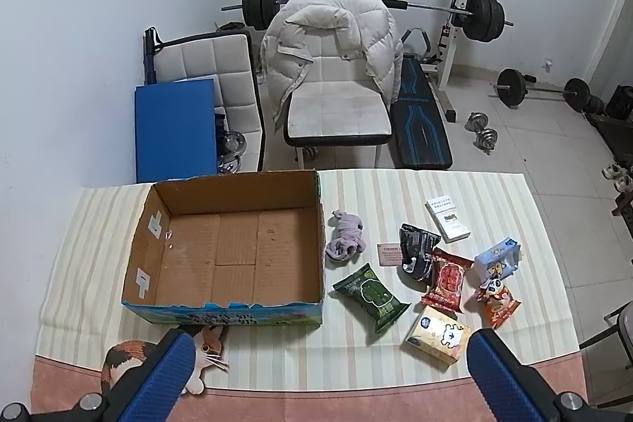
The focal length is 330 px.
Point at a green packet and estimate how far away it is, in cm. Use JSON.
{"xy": [371, 297], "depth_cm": 54.3}
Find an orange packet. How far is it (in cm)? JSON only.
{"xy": [495, 301], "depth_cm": 54.1}
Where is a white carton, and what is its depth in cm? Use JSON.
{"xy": [446, 219], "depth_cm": 65.1}
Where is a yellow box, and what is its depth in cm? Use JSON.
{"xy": [437, 335], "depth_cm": 50.6}
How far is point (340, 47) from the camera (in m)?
1.233
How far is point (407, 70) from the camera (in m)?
1.840
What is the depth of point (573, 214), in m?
1.581
